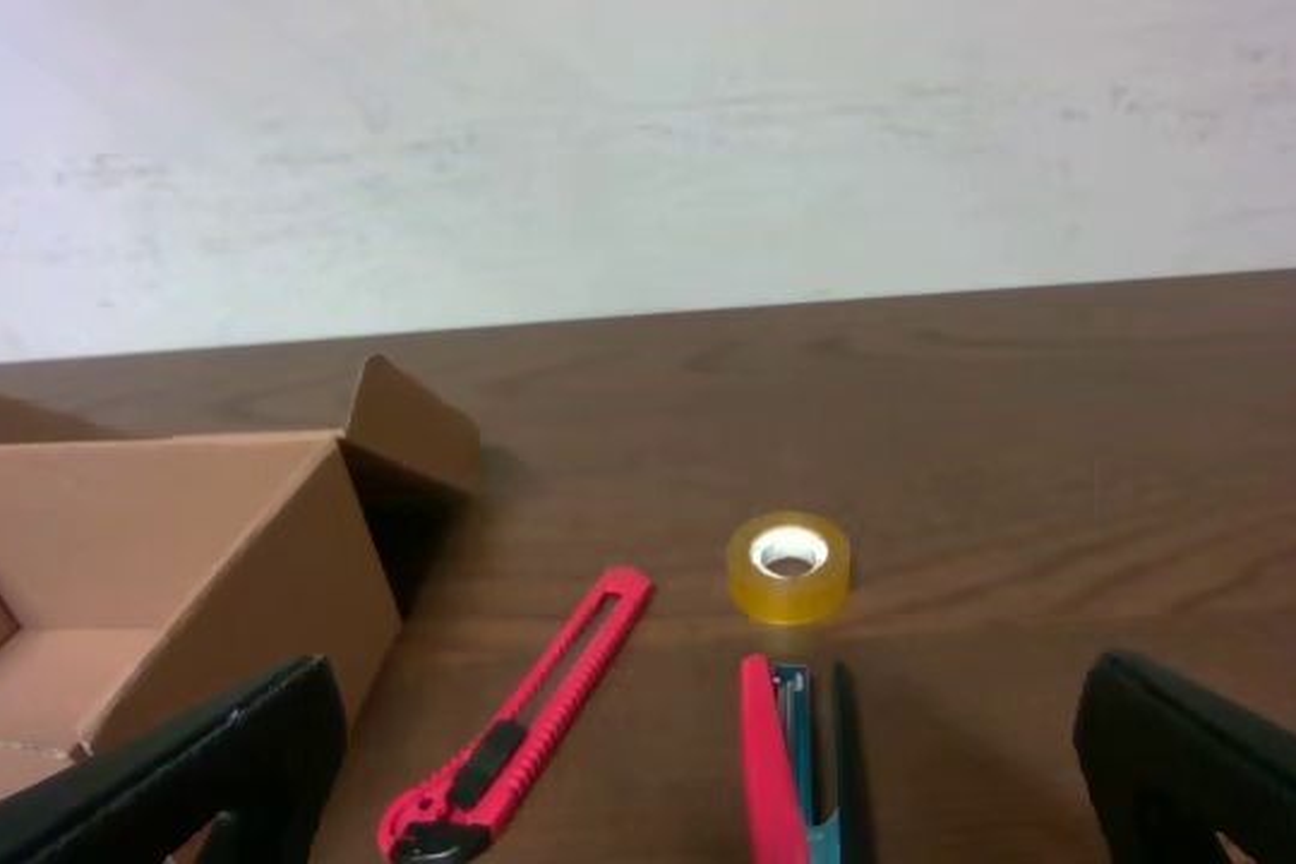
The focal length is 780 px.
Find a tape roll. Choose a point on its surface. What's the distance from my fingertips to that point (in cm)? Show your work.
Where the fingertips would meet: at (701, 714), depth ≈ 9.5 cm
Tape roll: at (788, 550), depth ≈ 35.7 cm
Ahead = object depth - fingertip depth = 35.7 - 9.5 = 26.2 cm
Right of the fingertips ≈ 3.9 cm
Down from the fingertips ≈ 2.1 cm
Straight-line distance = √(ahead² + right² + down²) = √(26.2² + 3.9² + 2.1²) = 26.6 cm
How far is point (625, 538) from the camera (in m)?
0.387
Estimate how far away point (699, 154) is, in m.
0.555
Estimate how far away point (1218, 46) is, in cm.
52.5
